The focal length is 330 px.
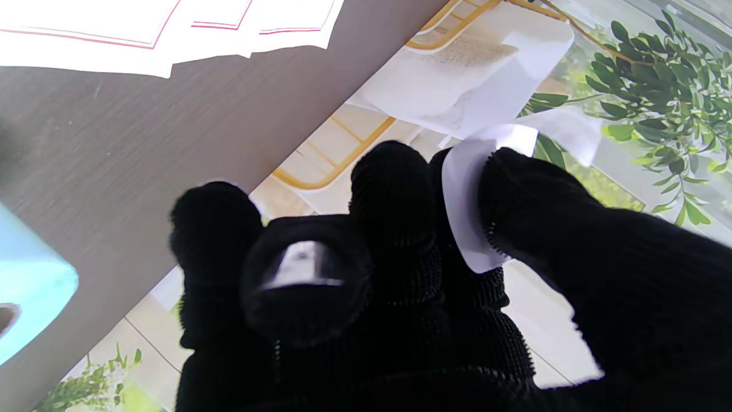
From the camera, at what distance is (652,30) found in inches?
21.43

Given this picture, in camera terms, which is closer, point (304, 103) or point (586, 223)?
point (586, 223)

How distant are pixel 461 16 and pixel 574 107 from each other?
0.24 meters

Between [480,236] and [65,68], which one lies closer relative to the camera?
[480,236]

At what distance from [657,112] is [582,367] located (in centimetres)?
39.4

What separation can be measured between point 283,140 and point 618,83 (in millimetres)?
518

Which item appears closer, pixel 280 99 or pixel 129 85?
pixel 129 85

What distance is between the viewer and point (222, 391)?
3.20 inches

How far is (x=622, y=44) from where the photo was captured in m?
0.53

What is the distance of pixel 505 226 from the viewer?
0.260 feet

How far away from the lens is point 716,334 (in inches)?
1.73

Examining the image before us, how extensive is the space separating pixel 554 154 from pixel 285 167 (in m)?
0.38

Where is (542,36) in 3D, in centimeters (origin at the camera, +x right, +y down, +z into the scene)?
(29.1, -28.1, 53.0)

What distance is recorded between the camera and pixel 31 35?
0.13m

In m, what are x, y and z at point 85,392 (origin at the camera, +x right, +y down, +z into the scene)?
(-0.336, 0.224, 0.409)

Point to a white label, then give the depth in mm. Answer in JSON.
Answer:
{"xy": [470, 200], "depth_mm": 92}

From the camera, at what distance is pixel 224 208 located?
0.279 feet

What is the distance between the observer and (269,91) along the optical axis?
30.6cm
